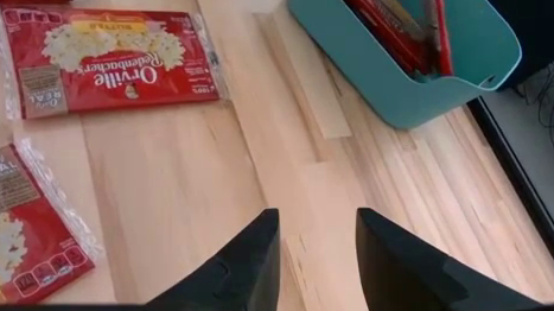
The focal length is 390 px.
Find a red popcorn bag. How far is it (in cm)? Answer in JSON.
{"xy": [91, 59], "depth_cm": 31.8}
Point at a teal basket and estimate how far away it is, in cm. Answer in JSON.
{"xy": [408, 101], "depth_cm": 42.9}
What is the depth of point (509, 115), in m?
2.331
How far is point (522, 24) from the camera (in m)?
2.158
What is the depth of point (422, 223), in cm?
42.9
